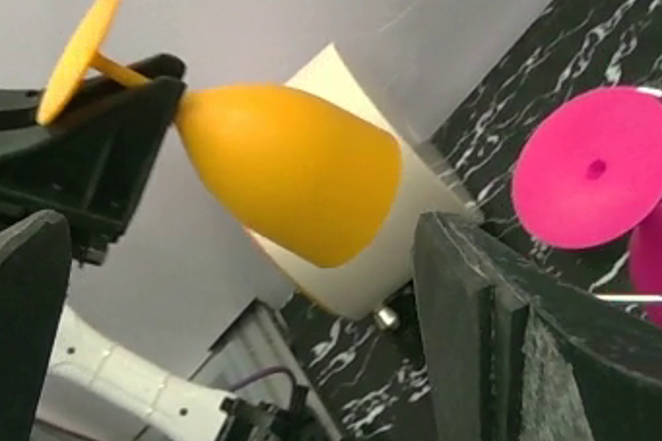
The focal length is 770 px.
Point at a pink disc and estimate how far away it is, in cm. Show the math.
Pixel: (598, 166)
Endpoints: (531, 231), (661, 101)
Apparent span = sqrt((661 - 531)^2 + (231 - 101)^2) = 184 px
Physical span ≈ 7.4 cm
Distance from the camera = focal length * physical span / apparent span = 770 * 7.4 / 184 = 31.0 cm
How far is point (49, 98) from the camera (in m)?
0.353
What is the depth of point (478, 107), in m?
0.954
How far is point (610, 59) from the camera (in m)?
0.844
